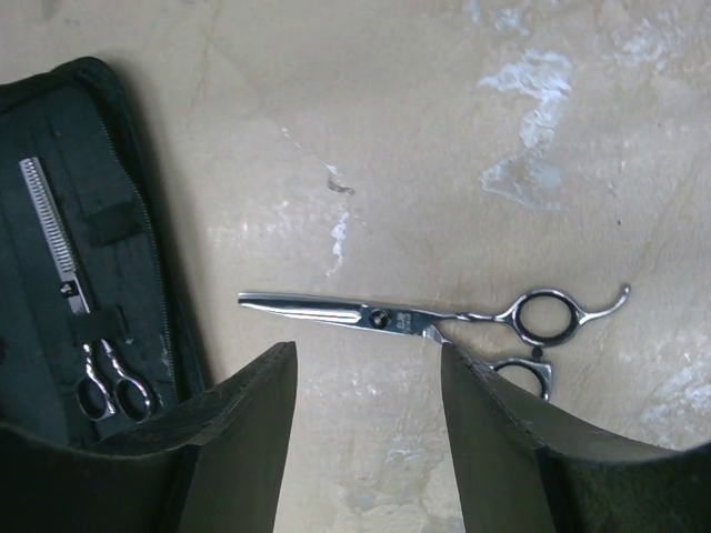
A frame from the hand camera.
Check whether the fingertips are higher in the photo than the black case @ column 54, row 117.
No.
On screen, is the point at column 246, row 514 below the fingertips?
Yes.
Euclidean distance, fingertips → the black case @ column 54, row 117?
I'd put it at 20.8 cm.
